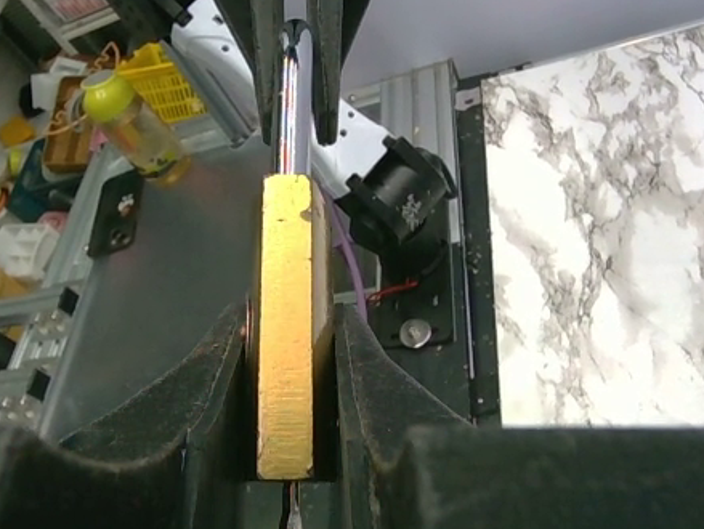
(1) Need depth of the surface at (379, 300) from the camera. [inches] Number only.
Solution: 24.7
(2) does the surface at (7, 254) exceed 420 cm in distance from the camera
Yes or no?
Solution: No
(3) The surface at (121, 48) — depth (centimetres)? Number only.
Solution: 234.7
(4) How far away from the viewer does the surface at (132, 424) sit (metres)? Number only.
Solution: 0.078
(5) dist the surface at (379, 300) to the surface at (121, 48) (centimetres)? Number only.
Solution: 213.4
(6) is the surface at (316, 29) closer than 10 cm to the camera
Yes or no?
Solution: No
